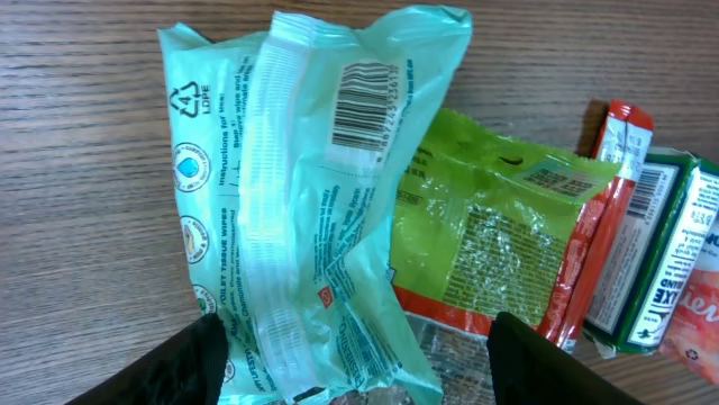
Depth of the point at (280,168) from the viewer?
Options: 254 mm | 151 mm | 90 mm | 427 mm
90 mm
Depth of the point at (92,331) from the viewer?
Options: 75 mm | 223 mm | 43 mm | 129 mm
129 mm
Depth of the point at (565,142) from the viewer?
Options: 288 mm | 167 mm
167 mm
